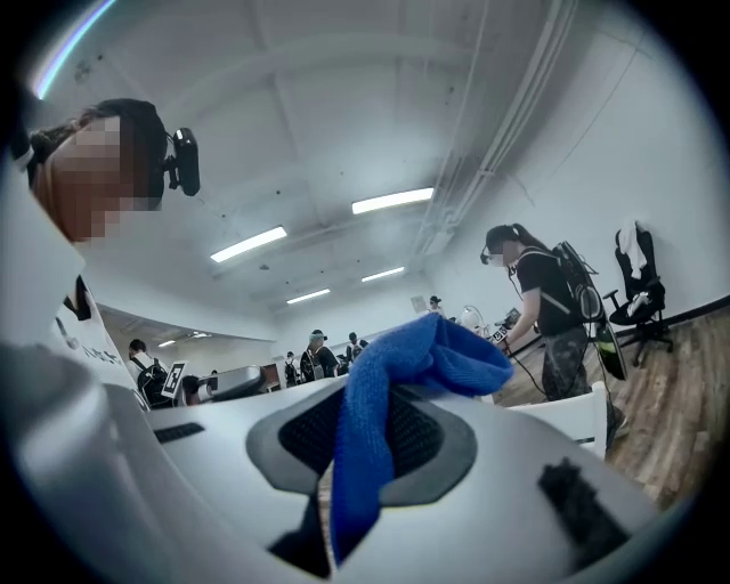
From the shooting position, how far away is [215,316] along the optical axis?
2996 mm

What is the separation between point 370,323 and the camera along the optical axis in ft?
18.238

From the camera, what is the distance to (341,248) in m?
3.989

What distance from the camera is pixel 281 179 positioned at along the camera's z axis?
85.52 inches

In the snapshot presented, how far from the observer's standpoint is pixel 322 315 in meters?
5.628

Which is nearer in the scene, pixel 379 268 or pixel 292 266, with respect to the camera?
pixel 292 266

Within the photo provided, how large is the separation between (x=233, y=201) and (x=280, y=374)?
507.1 centimetres

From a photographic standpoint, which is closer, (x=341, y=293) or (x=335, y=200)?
(x=335, y=200)

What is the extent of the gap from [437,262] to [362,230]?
271.1 cm

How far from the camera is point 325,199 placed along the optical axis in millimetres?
2762

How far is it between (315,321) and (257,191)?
424.5 cm

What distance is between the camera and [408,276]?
5962mm

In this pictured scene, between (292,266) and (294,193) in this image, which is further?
(292,266)

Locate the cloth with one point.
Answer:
(432, 353)

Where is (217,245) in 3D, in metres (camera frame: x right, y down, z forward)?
(-2.942, -0.924, 2.668)

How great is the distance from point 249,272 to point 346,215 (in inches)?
104.57

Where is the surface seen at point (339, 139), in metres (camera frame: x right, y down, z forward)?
(-0.399, -2.161, 1.930)

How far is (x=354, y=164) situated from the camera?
233.8 cm
